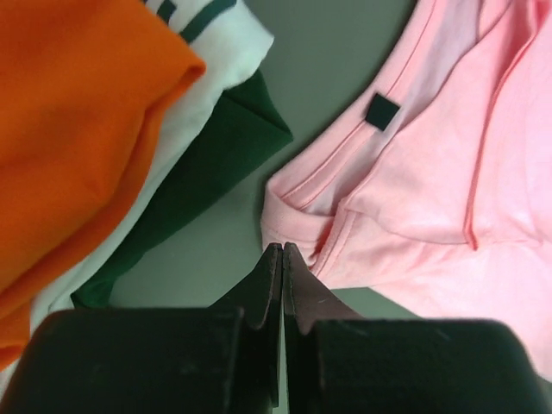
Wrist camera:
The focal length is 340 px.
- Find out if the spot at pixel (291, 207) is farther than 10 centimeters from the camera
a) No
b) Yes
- b)
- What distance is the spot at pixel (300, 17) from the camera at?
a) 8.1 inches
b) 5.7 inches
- b)
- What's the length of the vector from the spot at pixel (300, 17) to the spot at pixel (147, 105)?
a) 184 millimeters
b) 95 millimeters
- b)
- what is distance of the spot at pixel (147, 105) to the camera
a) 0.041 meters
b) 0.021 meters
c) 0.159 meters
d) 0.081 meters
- d)
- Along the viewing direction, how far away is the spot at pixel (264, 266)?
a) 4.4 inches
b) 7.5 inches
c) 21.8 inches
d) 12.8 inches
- a)
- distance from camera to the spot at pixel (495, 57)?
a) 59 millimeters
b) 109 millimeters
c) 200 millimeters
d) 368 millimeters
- c)
